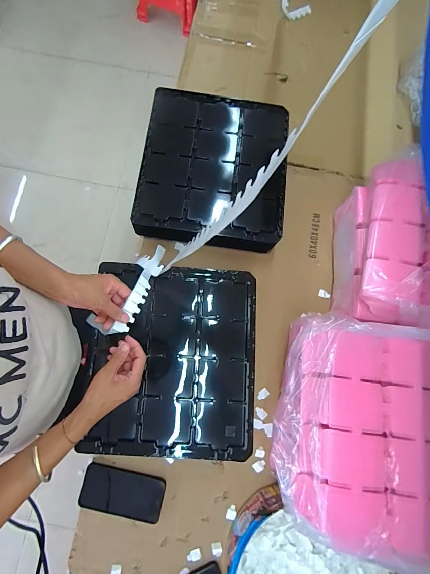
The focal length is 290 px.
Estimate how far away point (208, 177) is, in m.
0.681
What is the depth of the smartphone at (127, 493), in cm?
58.7
